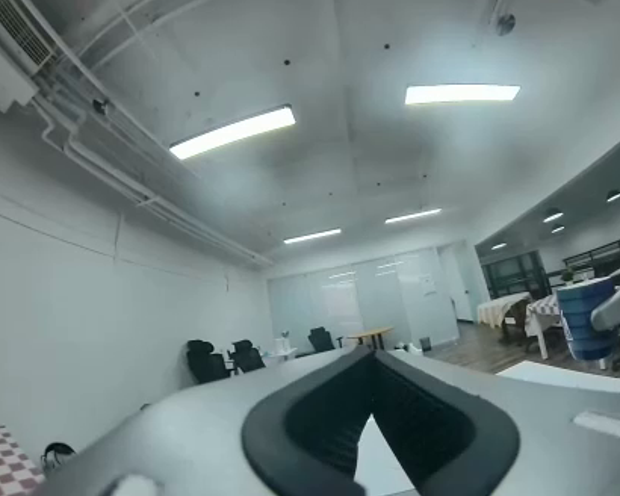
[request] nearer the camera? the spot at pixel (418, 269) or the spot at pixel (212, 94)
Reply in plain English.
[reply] Between the spot at pixel (418, 269) and the spot at pixel (212, 94), the one closer to the camera is the spot at pixel (212, 94).
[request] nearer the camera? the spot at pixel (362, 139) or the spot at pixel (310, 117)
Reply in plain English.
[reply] Between the spot at pixel (362, 139) and the spot at pixel (310, 117), the one closer to the camera is the spot at pixel (310, 117).
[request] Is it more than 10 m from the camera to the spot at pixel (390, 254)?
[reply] no
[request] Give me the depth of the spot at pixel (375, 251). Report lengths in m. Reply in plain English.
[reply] Seen from the camera, the spot at pixel (375, 251) lies at a depth of 5.76 m.
